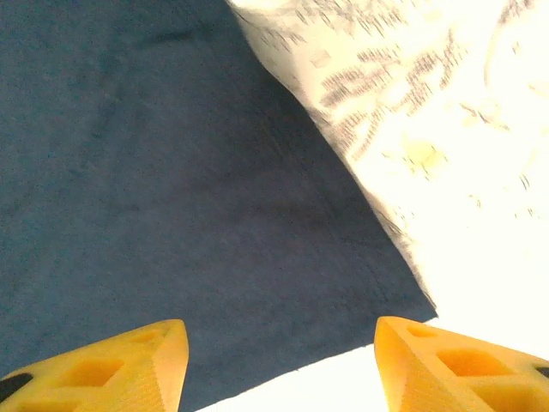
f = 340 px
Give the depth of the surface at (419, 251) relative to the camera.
It's 14.6 cm away.
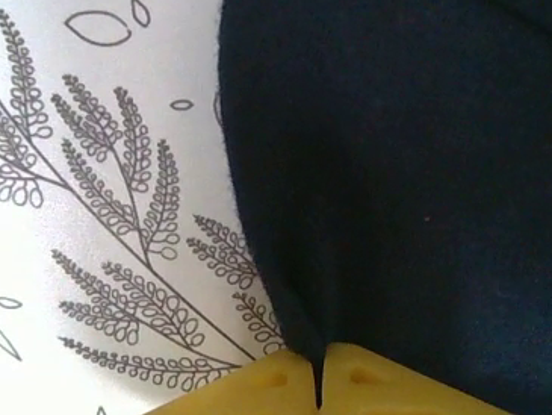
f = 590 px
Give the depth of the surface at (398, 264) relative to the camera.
It's 9.3 cm away.
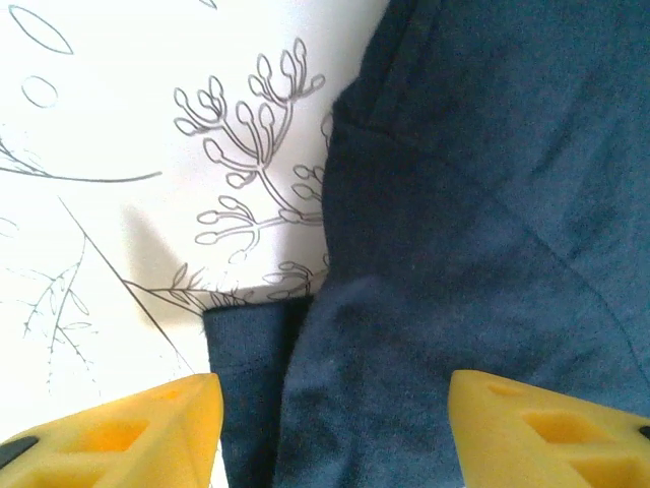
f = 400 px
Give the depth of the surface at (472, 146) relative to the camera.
It's 10.6 cm away.
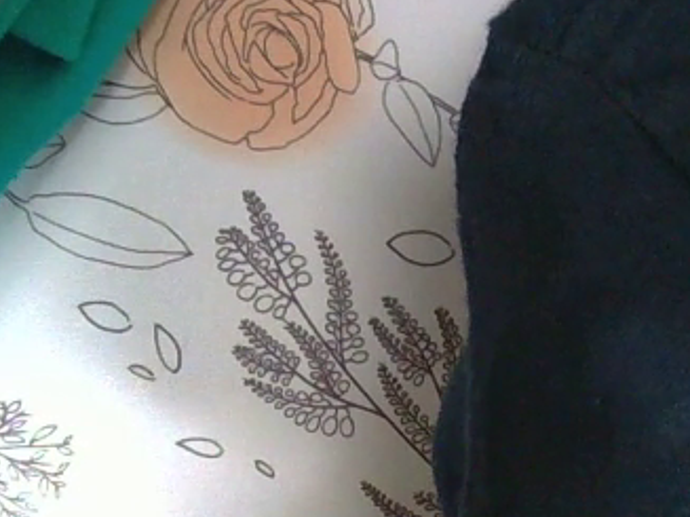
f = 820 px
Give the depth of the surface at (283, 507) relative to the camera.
It's 11.6 cm away.
